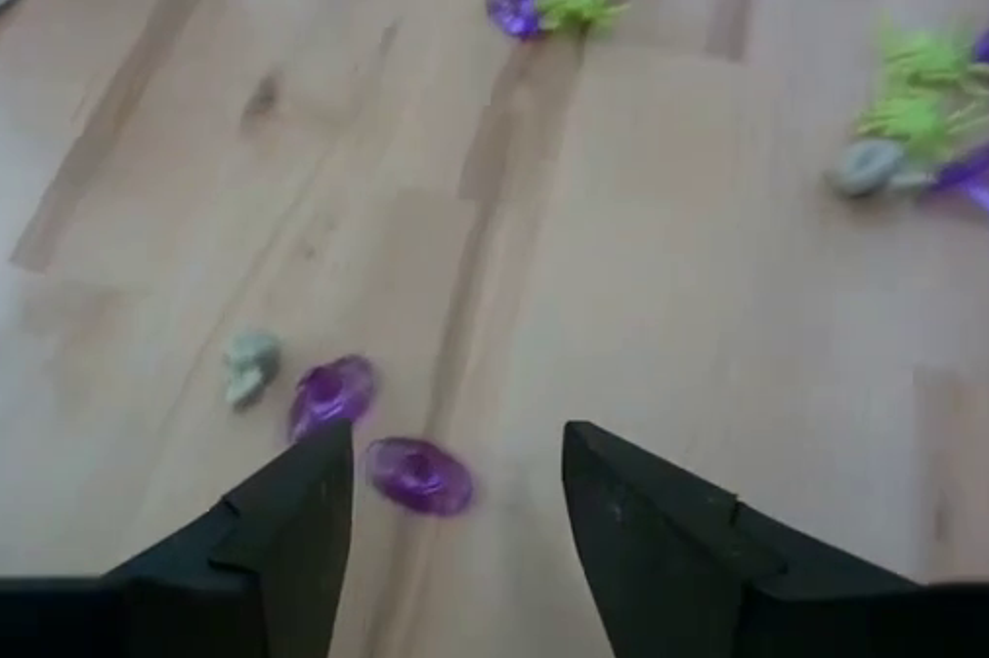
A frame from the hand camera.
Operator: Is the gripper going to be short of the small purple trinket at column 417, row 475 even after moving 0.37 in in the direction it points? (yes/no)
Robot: yes
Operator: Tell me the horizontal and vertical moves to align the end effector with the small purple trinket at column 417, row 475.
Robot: Shift 0.3 in to the left and 0.7 in down.
